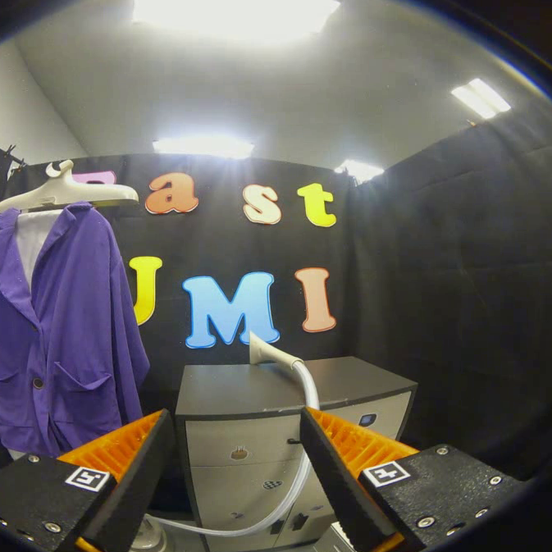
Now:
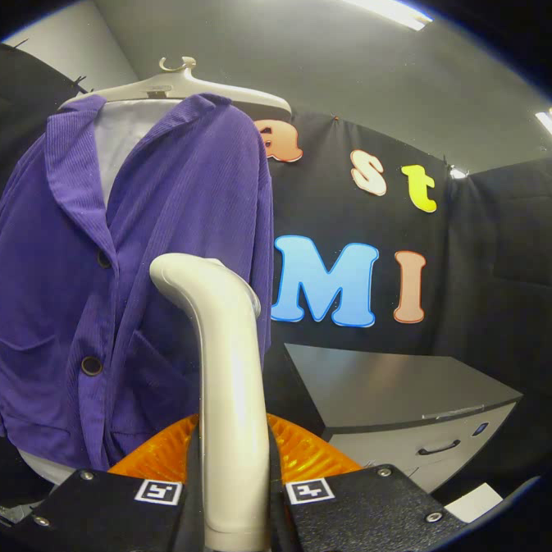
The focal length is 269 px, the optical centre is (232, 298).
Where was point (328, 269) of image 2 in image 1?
[230, 300]
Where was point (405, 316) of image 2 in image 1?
[314, 326]
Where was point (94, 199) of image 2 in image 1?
[24, 291]
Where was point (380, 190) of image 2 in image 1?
[275, 218]
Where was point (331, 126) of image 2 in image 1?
[225, 168]
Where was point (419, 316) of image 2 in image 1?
[330, 323]
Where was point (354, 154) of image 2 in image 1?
[247, 190]
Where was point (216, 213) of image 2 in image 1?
[86, 292]
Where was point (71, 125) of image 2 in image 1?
[0, 242]
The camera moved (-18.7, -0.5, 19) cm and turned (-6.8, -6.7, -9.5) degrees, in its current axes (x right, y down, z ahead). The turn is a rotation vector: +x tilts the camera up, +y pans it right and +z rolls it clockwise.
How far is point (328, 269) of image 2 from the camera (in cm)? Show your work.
Same point in image 1: (230, 300)
Lens distortion: too large to triangulate
Estimated depth ≈ 82.8 cm
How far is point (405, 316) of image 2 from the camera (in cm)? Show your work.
Same point in image 1: (314, 326)
Lens distortion: too large to triangulate
Estimated depth ≈ 84.6 cm
